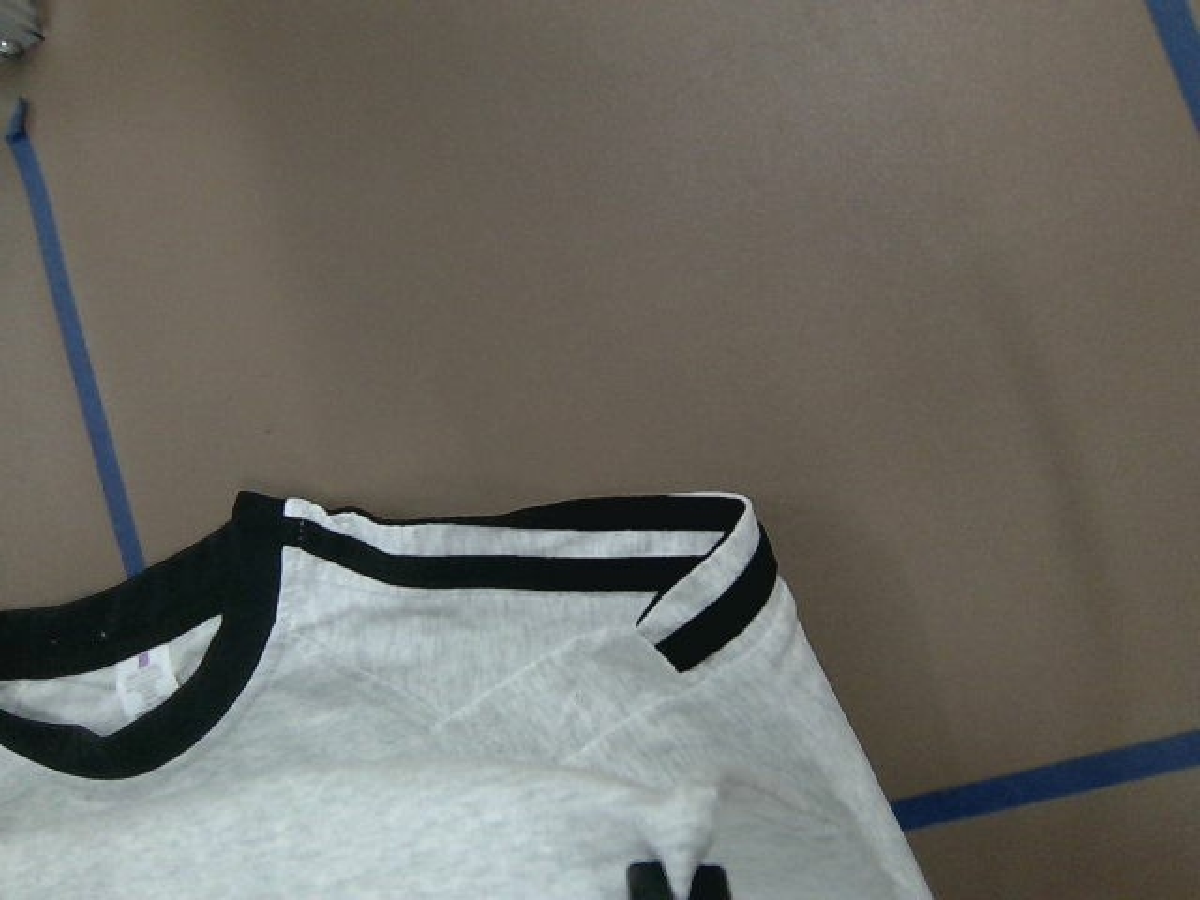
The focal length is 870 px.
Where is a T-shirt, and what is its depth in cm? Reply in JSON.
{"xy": [535, 702], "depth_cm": 29.5}
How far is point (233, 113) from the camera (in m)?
0.33
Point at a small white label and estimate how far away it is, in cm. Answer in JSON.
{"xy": [147, 683], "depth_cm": 33.7}
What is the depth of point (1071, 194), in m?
0.26
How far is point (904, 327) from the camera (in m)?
0.27
